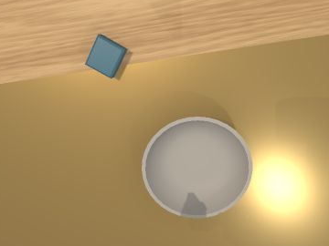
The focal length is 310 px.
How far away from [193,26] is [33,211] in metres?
0.221

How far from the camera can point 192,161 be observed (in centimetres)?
26.4

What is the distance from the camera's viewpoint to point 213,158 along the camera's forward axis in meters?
0.262

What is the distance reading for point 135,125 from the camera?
26.4 centimetres

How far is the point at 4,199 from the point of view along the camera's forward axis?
29.3cm

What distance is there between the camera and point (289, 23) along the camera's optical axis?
0.234 meters

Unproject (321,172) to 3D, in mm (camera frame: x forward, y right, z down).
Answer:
(261, 139, 44)

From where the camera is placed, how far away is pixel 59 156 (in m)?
0.277

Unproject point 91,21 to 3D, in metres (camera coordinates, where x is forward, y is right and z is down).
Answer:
(0.246, -0.055, -0.077)

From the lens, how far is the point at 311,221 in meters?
0.274

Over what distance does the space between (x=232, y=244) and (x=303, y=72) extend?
171mm

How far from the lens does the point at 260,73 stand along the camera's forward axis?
9.62 inches
